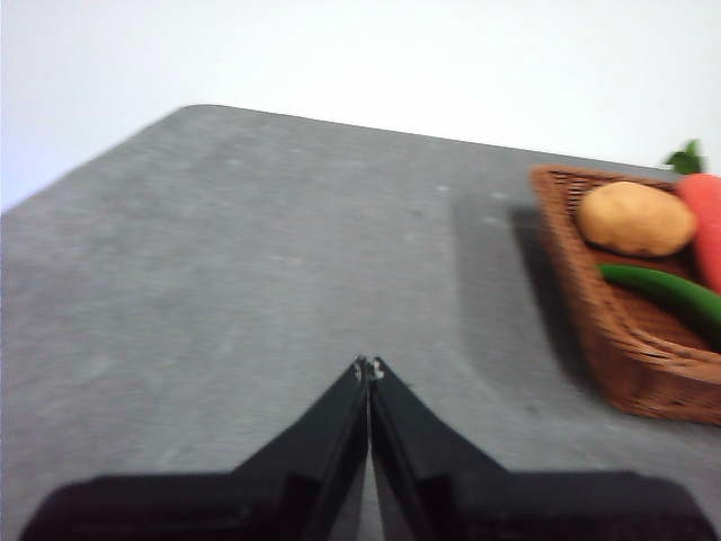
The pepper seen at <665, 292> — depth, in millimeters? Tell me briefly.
Approximately 382 mm.
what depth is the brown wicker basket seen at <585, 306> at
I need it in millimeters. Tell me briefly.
Roughly 305 mm from the viewpoint.
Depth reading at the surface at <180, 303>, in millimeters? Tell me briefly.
About 340 mm.
